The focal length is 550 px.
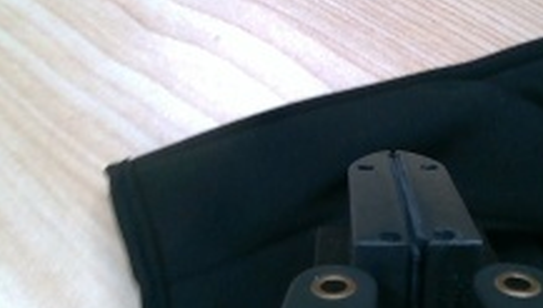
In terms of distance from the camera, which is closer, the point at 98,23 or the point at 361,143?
the point at 361,143

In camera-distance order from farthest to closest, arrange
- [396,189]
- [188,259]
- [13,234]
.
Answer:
[13,234] > [188,259] > [396,189]

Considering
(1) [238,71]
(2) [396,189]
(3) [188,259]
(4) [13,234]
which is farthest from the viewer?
(1) [238,71]

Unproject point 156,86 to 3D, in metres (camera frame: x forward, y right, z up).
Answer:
(0.176, -0.035, 0.021)

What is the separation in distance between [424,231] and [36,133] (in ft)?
0.43

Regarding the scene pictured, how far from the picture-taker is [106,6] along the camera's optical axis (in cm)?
19.5

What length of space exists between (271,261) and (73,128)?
87 millimetres

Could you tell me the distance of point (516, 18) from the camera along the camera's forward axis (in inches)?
6.98

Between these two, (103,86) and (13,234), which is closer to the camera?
(13,234)

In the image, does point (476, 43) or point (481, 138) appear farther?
point (476, 43)

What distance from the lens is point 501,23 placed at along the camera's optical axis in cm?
17.7

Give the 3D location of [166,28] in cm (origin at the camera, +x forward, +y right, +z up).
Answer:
(18.8, -3.4, 4.2)

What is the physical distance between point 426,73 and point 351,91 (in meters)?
0.03

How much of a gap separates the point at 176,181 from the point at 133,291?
30mm

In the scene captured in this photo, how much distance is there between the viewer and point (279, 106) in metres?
0.16

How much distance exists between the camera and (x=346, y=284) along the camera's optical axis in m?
0.07

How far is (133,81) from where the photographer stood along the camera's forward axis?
0.18 m

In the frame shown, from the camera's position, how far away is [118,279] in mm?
145

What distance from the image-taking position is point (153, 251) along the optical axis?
13.4cm

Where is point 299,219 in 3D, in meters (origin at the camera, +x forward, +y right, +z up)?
(0.115, 0.006, -0.014)

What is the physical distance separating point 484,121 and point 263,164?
0.05 metres

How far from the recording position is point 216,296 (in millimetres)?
106

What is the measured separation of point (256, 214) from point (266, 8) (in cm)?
9.5
